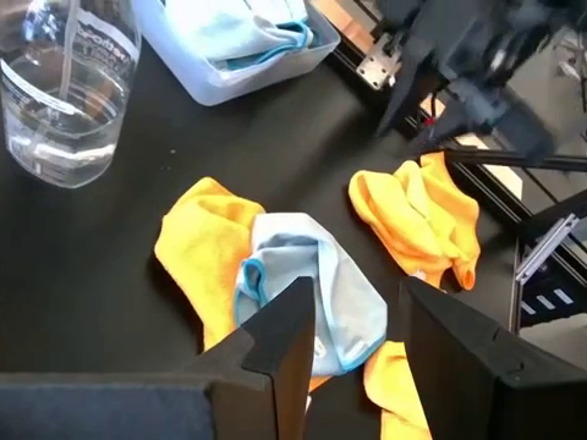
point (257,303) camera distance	37.3 cm.
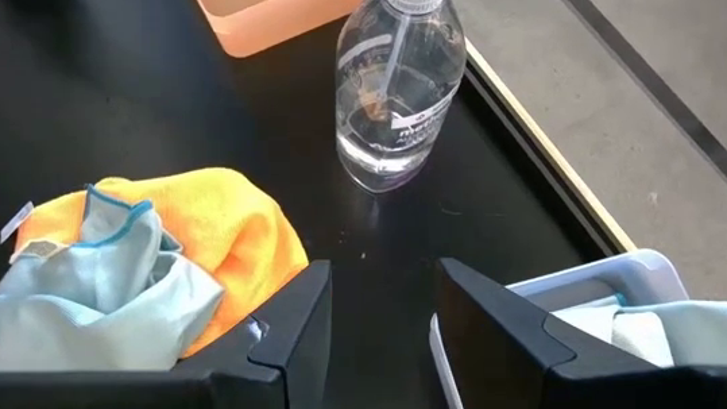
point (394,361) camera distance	36.0 cm.
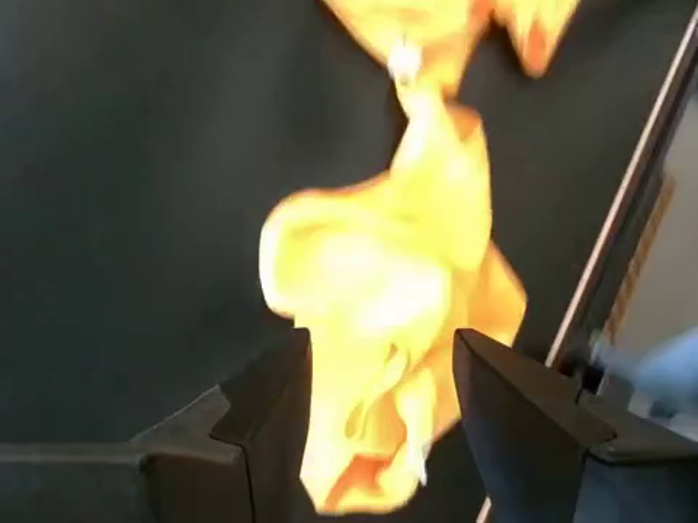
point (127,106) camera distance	30.0 cm.
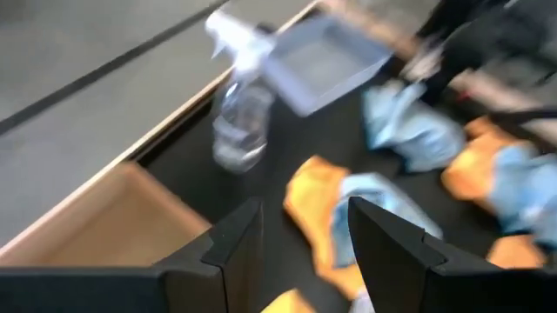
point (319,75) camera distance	66.1 cm.
